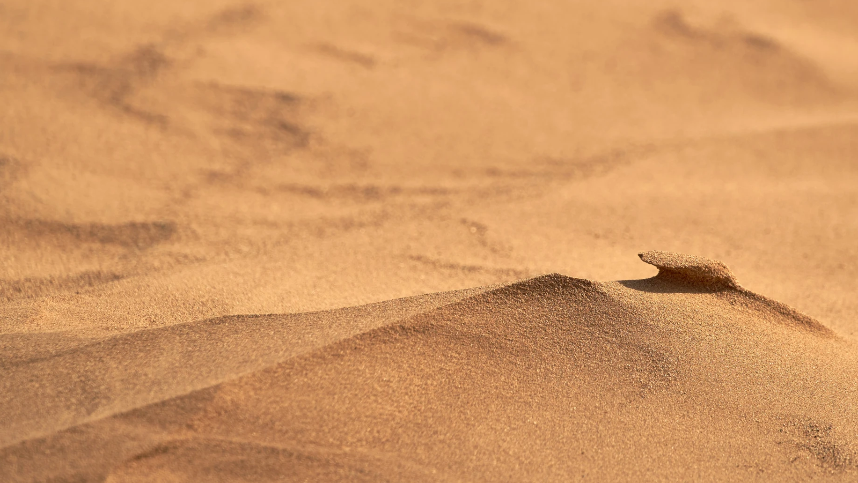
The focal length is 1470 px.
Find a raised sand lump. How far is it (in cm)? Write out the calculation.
Position in the image: (690, 271)
Edge pixels: (638, 256), (737, 284)
Size in the image = √((737 − 638)² + (284 − 256)²) = 103 px
Physical size ≈ 5.5 cm
Depth = focal length × physical size / size in the image = 1470 × 5.5 / 103 = 78.5 cm
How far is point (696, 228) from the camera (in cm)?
94.9
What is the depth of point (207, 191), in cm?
95.8
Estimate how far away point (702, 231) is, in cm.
94.6
